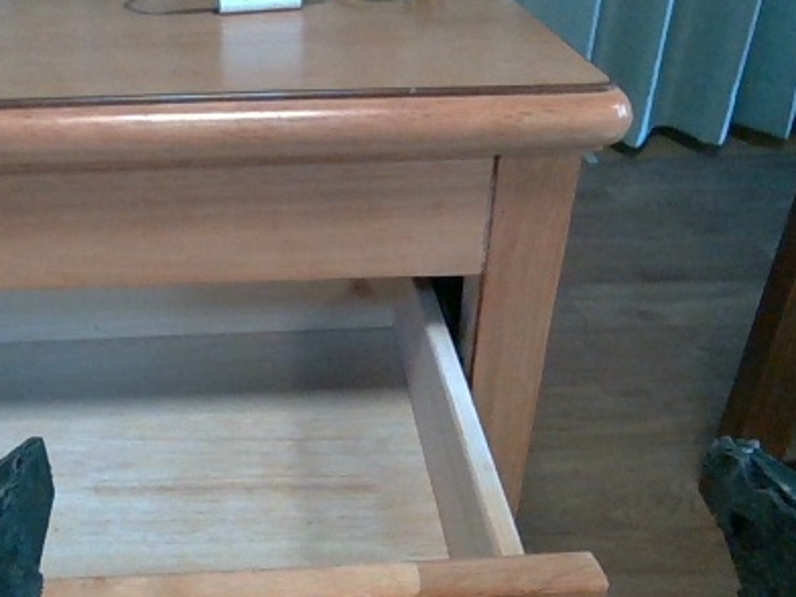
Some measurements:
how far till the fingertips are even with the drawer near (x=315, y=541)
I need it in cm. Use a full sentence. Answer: The forward distance from the fingertips along the gripper's pointing direction to the drawer near (x=315, y=541) is 19.1 cm.
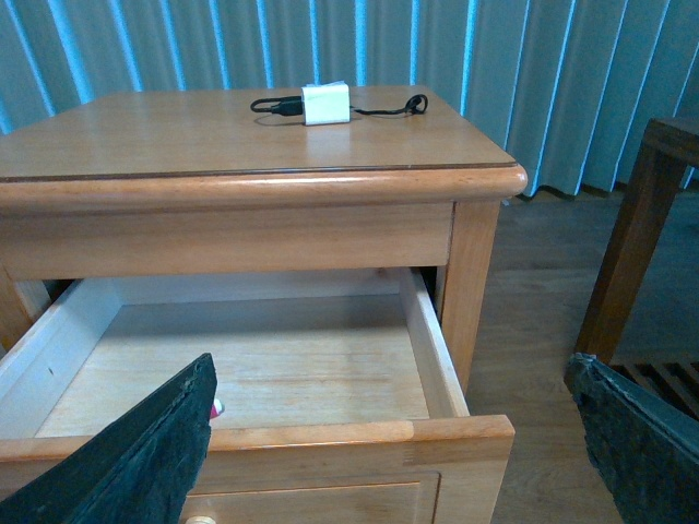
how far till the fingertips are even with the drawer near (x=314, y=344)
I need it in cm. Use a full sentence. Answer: The forward distance from the fingertips along the gripper's pointing direction to the drawer near (x=314, y=344) is 27.6 cm.
